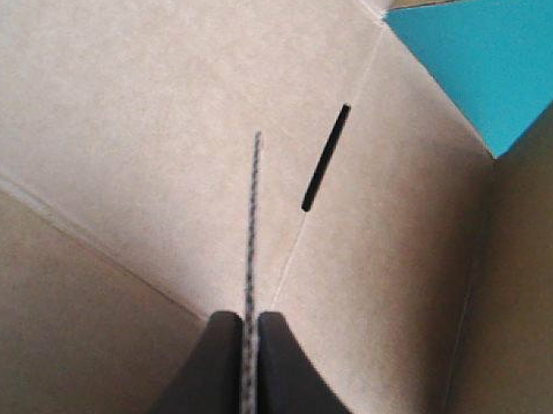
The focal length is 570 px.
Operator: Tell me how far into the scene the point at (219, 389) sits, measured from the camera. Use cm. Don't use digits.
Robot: nine centimetres
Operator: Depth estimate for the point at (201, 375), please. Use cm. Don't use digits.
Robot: nine centimetres
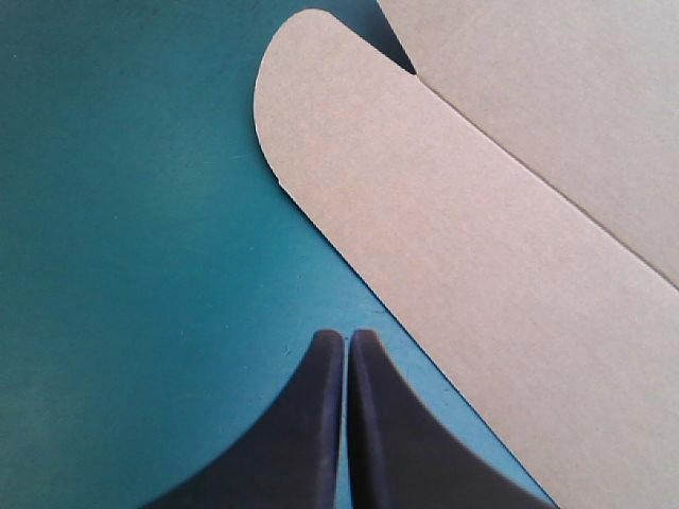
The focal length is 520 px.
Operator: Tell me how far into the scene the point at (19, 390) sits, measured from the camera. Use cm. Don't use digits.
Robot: twenty-four centimetres
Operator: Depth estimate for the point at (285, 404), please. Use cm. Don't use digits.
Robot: nine centimetres
